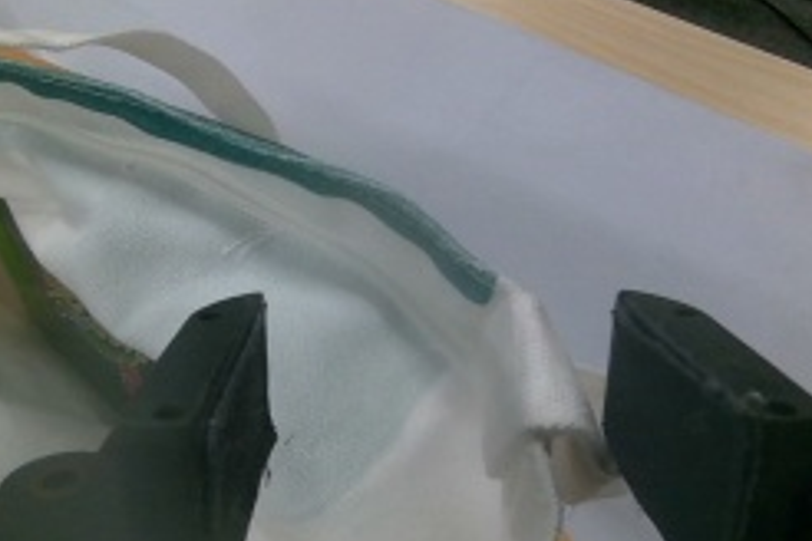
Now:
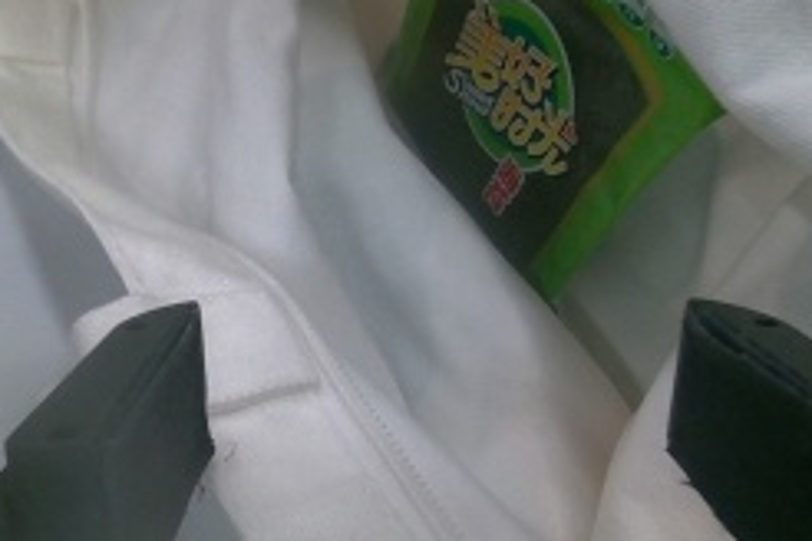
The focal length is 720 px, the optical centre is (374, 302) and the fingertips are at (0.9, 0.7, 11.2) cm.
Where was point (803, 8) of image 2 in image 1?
[136, 257]
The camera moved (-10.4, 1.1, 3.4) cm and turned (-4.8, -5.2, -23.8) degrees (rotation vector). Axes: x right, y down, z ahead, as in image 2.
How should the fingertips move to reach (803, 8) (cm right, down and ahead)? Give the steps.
Same point in image 1: (136, 257)
Lens distortion: small
With the camera's turn undone = (136, 257) rotated by (4.8, 5.2, 23.8) degrees = (252, 121)
Parallax in x = 252 - 803 = -551 px
Pixels from centre = 252 - 374 = -122 px
Depth = (focal length * move right - pixels from centre * move ahead) / parallax = (720 * (-10.4) - (-122) * 3.4) / (-551) = (-7488 - (-414.8)) / (-551) = -7073.2 / (-551) = 12.8 cm
Right of the camera = (x - centre x) * depth / focal length = (803 - 374) * 12.8 / 720 = 7.6 cm
Down from the camera = (y - centre y) * depth / focal length = (8 - 302) * 12.8 / 720 = -5.2 cm
From the fingertips = (right, down, depth) - fingertips = (7.6, -5.2, 12.8) - (0.9, 0.7, 11.2) = (6.7, -5.9, 1.6) cm
Between the fingers? no
